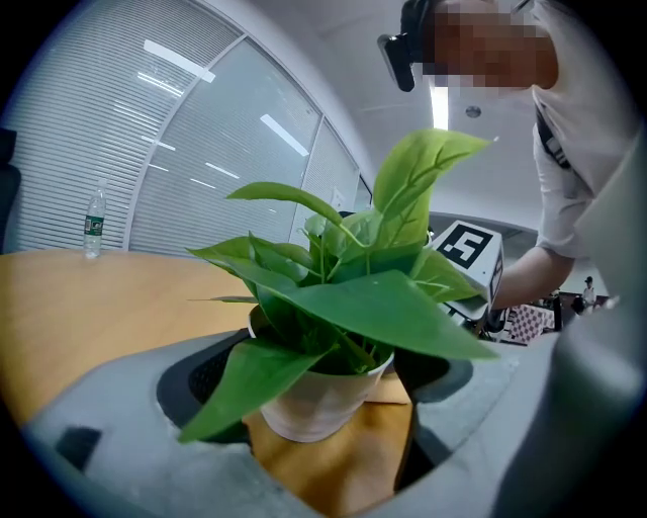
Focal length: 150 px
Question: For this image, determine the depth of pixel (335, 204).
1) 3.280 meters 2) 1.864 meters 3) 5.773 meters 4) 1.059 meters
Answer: 2)

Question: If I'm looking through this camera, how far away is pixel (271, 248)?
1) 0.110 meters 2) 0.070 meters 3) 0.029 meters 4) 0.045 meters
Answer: 1)

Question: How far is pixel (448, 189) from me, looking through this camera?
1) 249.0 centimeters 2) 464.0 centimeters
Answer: 1)

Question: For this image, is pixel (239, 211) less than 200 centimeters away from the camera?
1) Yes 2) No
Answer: 1)

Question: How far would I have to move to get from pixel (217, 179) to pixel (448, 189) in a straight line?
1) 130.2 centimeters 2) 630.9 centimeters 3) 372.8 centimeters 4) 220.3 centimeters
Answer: 3)

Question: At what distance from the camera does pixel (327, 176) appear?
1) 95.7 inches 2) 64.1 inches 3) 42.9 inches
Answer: 2)

